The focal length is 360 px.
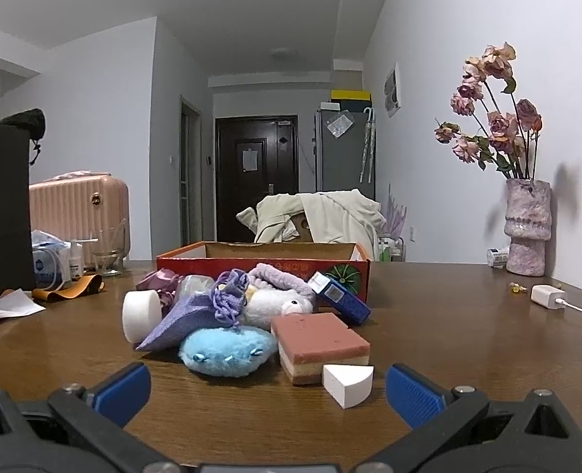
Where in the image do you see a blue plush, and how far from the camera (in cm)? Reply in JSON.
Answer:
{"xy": [227, 351], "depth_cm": 28.8}

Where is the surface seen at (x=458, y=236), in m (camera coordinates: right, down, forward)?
(0.714, -0.017, 1.430)

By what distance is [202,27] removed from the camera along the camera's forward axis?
10.314ft

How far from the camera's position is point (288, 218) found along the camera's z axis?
1.463 meters

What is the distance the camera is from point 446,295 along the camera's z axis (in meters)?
0.579

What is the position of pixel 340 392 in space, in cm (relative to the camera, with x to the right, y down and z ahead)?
(3.9, 11.7, 25.5)

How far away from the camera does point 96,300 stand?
54.1cm

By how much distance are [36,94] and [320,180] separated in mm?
3057

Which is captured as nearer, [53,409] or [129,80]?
[53,409]

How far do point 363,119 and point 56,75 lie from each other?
3069 mm

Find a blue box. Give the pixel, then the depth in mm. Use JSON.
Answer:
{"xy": [339, 297], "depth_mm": 428}

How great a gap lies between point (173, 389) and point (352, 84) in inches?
161.33

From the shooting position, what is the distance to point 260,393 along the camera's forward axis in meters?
0.275

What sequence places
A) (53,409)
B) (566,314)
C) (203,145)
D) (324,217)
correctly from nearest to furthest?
(53,409), (566,314), (324,217), (203,145)

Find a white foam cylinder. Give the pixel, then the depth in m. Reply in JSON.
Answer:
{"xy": [141, 317], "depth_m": 0.347}

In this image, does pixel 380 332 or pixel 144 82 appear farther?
pixel 144 82

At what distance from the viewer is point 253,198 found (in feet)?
16.711

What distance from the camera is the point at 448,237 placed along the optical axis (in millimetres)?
1552

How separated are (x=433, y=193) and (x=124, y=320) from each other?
1.704 m

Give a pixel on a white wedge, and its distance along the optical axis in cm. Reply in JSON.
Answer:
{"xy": [348, 382], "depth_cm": 25.2}

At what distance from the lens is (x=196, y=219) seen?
14.371 feet

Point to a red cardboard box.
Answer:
(264, 263)

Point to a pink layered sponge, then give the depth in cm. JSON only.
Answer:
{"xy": [320, 346], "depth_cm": 29.7}
